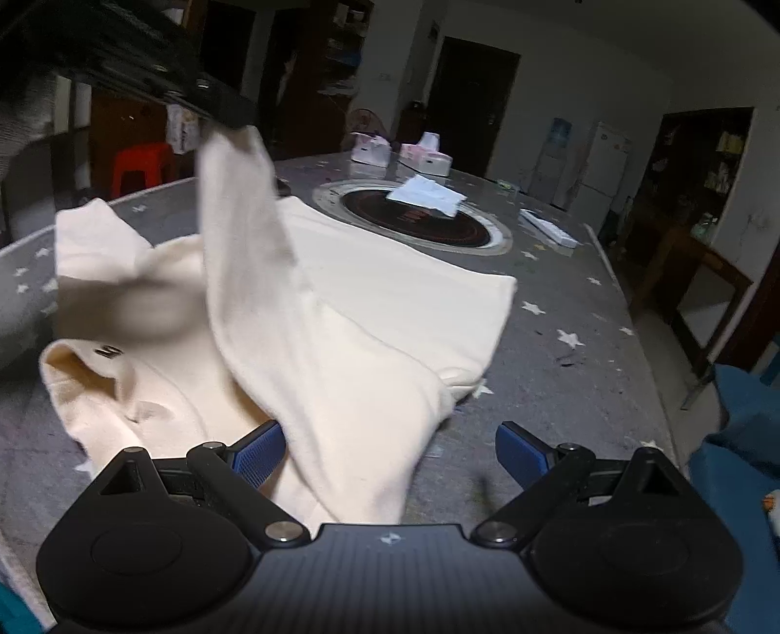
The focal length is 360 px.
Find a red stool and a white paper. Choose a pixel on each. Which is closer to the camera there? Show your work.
Red stool: at (150, 159), depth ~ 144.8 cm
White paper: at (420, 192), depth ~ 62.8 cm
Comparison: 62.8 < 144.8
Answer: white paper
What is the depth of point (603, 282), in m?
0.51
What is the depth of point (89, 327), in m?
0.19
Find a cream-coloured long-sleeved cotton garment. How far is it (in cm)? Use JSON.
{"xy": [312, 320], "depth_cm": 20.1}
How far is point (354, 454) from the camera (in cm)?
15.6
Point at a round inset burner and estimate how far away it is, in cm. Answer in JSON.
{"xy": [361, 203], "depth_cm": 52.3}
